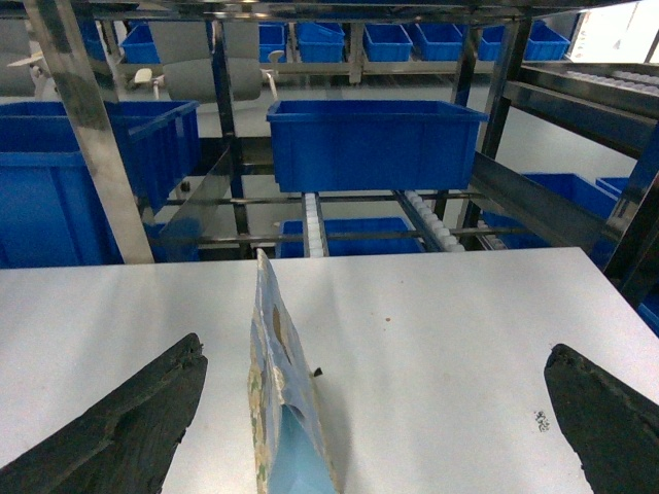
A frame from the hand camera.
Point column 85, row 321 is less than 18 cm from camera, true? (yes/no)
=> no
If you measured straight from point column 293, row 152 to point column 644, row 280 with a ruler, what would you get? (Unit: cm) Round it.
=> 66
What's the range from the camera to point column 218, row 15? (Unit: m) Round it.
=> 0.83
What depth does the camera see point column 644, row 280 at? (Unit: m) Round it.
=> 0.59
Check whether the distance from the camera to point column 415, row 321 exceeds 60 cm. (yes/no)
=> no
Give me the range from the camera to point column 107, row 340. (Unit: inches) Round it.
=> 16
